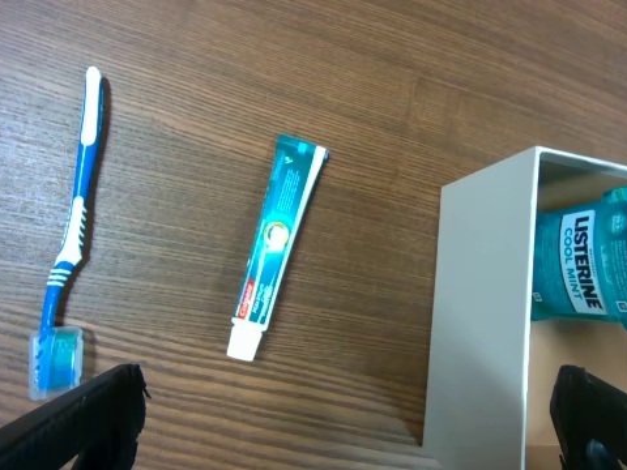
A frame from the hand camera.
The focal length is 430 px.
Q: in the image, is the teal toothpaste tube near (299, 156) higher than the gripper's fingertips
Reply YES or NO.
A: YES
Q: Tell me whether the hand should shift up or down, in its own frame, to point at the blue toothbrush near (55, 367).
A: down
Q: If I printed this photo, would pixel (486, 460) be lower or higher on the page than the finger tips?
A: lower
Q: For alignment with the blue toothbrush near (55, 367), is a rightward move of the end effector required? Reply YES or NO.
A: NO
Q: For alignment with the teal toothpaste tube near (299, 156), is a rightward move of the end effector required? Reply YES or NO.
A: NO
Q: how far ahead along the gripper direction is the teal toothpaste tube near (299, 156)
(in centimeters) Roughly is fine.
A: roughly 20 cm
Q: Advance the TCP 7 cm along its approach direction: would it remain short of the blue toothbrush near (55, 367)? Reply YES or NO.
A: YES
